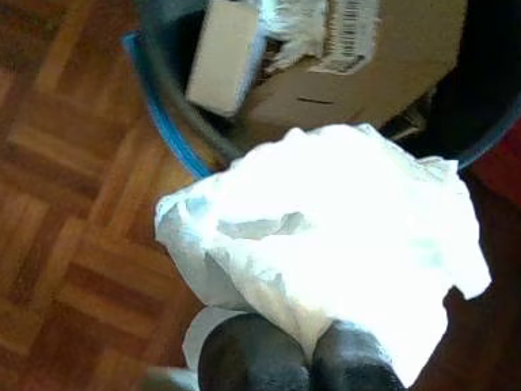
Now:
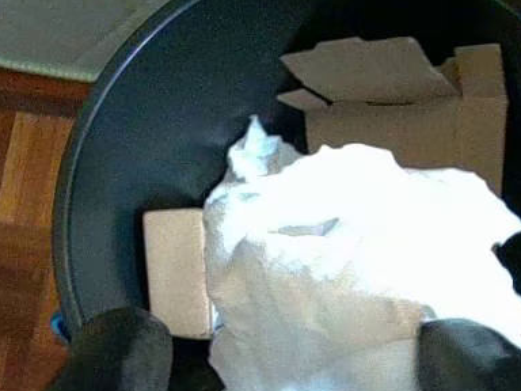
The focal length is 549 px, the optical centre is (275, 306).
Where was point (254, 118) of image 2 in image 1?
out of view
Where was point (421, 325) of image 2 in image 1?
on the gripper
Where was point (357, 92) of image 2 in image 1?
out of view
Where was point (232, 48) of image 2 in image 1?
out of view
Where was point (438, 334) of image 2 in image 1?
on the gripper
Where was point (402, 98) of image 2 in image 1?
out of view
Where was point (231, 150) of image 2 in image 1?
out of view
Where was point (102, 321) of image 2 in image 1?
on the gripper
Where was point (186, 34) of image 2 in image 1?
out of view
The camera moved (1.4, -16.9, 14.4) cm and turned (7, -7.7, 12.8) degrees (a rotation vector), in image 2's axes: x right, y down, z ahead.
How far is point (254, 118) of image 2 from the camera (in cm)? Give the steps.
In image 1: out of view, so can't triangulate
Depth ≈ 40.5 cm
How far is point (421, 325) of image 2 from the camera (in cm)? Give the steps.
In image 1: it moves with the camera, so can't triangulate
Depth ≈ 10.6 cm
